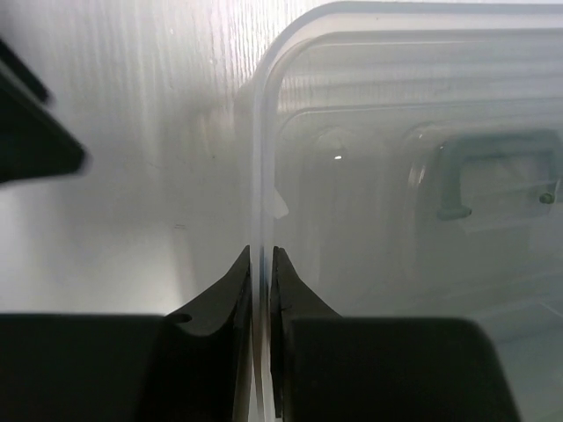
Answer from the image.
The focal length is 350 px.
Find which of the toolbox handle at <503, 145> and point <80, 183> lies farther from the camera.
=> toolbox handle at <503, 145>
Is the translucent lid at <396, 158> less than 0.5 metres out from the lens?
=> yes
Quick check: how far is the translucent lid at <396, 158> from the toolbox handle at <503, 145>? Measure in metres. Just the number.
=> 0.11
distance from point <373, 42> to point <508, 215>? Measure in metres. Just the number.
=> 0.20
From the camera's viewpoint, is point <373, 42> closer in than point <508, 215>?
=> yes
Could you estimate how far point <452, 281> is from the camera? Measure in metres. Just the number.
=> 0.31
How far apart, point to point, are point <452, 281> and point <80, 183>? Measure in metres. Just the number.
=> 0.31
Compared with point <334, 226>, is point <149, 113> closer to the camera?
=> yes
